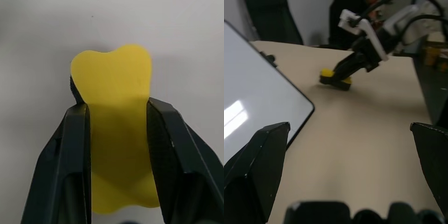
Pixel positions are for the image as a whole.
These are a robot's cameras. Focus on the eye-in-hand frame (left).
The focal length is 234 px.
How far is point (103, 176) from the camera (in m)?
0.09
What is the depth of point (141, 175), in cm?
9.0
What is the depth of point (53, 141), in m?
0.07
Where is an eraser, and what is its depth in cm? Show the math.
Pixel: (113, 87)
Endpoints: (109, 52), (121, 207)
Size in pixels = sqrt((121 - 109)**2 + (207 - 52)**2) = 155 px
Physical size ~ 6.1 cm
Depth = focal length * physical size / size in pixels = 234 * 6.1 / 155 = 9.2 cm
